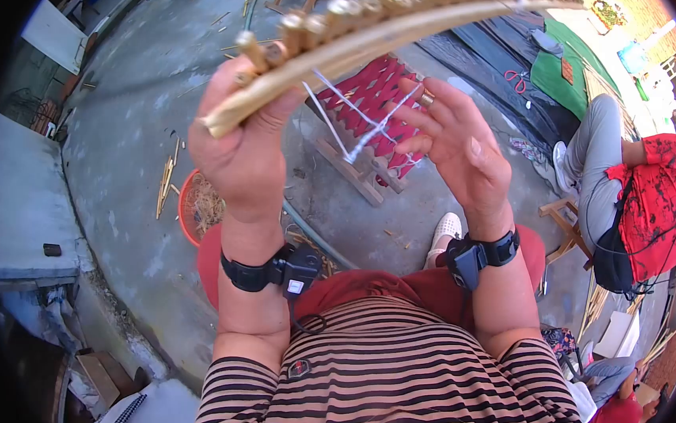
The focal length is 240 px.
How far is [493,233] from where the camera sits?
0.744ft

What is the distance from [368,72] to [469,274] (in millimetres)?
458

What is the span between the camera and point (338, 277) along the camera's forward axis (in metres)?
0.441

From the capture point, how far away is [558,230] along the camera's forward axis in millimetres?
742

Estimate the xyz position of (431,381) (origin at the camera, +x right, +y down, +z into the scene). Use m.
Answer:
(0.086, 0.163, 0.178)

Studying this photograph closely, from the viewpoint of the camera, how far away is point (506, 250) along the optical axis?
22.4 centimetres

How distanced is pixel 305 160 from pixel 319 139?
0.277 feet

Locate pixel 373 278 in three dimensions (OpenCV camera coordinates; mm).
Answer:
(68, 129, 454)

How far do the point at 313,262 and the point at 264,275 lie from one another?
0.052m

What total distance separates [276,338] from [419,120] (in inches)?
11.96

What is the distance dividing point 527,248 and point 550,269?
825mm

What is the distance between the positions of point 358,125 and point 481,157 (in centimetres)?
34.3

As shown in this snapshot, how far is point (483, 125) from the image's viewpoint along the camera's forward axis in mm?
185

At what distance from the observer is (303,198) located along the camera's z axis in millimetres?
757

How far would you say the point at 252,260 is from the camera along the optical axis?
0.206 m

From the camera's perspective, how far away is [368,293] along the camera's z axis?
43.6cm

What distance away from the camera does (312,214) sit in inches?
29.63

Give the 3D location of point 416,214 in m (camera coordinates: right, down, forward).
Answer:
(0.252, 0.010, 0.756)
